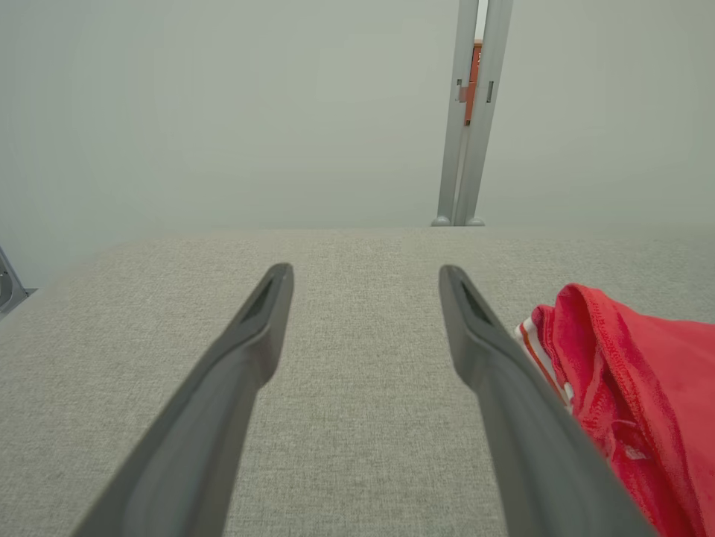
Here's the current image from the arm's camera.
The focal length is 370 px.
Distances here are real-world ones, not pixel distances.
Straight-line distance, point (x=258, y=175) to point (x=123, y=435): 22.5 inches.
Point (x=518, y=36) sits 22.6 inches from the camera.
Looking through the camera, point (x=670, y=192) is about 28.4 inches away.
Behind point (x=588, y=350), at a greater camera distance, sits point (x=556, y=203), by 20.6 inches.
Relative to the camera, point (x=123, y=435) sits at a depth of 8.5 inches.
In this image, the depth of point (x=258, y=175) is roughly 27.9 inches.
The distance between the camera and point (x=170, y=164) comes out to 27.2 inches.
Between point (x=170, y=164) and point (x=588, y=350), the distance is 29.0 inches.
